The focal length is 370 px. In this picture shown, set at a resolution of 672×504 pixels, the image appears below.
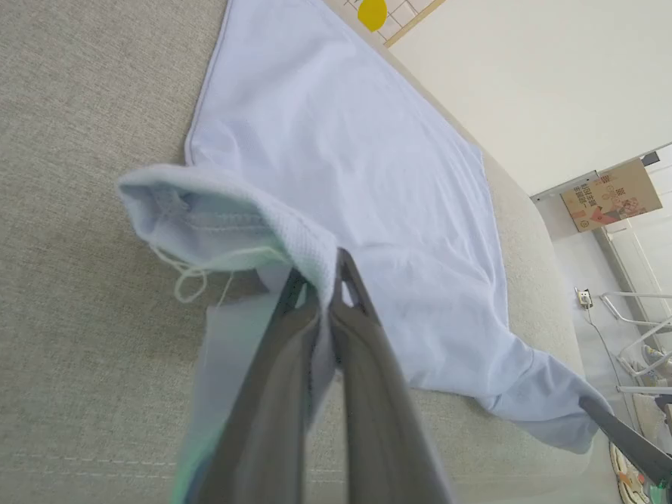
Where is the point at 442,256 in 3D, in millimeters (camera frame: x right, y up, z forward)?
(100, -4, 357)

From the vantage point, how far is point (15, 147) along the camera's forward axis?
0.149m

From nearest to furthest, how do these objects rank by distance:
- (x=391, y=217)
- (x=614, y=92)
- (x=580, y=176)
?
(x=391, y=217) < (x=614, y=92) < (x=580, y=176)

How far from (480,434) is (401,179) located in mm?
253

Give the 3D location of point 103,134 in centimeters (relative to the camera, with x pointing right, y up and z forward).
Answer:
(-11.8, 6.0, 17.7)

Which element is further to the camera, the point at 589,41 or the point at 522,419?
the point at 589,41

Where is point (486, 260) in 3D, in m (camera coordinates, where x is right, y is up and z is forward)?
(0.175, -0.009, 0.442)

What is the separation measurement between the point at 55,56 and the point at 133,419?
18.2 cm

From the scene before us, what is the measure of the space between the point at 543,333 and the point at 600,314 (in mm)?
2304

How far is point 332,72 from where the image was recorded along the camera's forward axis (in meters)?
0.331

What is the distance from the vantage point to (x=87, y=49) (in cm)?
18.0

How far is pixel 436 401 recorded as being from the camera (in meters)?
0.324

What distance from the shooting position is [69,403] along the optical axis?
0.147 m

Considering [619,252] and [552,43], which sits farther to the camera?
[619,252]

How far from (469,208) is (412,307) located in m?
0.223

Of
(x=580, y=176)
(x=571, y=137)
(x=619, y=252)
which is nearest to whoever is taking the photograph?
(x=571, y=137)

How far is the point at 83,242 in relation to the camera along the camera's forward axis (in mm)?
162

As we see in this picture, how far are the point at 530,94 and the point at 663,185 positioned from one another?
2522 mm

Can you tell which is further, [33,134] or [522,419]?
[522,419]

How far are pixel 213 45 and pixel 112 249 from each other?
0.159m

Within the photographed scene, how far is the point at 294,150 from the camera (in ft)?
0.858

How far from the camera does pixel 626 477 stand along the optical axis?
5.377 ft

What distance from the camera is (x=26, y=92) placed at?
6.15 inches
